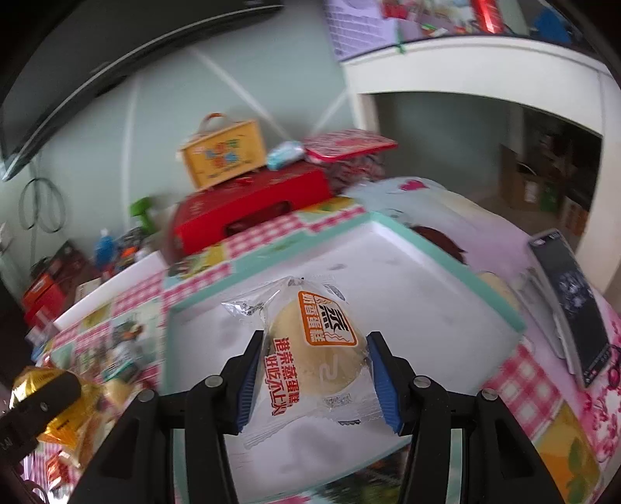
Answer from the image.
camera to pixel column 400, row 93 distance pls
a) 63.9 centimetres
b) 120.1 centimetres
a
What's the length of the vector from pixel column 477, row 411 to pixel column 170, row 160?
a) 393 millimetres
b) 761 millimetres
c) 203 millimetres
b
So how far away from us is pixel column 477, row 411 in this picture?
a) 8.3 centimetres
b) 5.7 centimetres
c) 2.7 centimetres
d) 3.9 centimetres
b
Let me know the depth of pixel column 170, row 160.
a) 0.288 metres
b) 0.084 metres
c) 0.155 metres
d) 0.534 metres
d
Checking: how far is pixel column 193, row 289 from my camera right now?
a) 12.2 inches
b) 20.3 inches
a
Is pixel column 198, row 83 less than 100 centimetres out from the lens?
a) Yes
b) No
a
